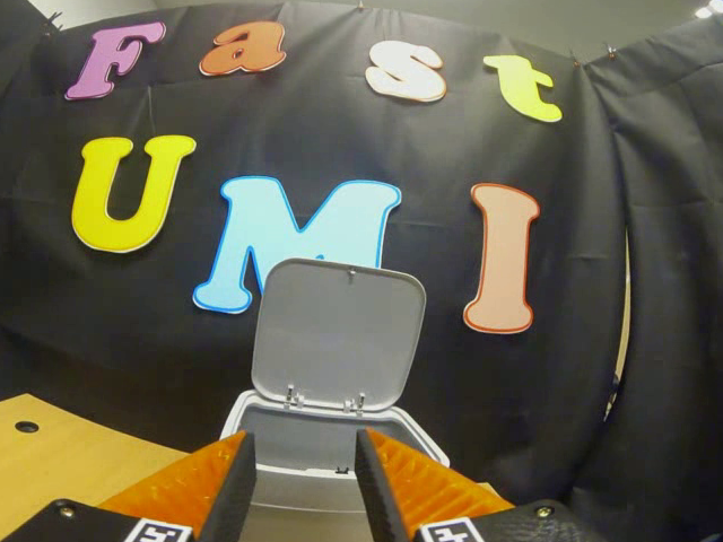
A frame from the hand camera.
> How far is the surface at x=3, y=278 from me, looking through this camera in mm?
546
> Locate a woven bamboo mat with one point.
Can't see any woven bamboo mat.
> Tell me the distance between the surface at x=94, y=174 and the surface at x=118, y=347. Measure in mm.
439
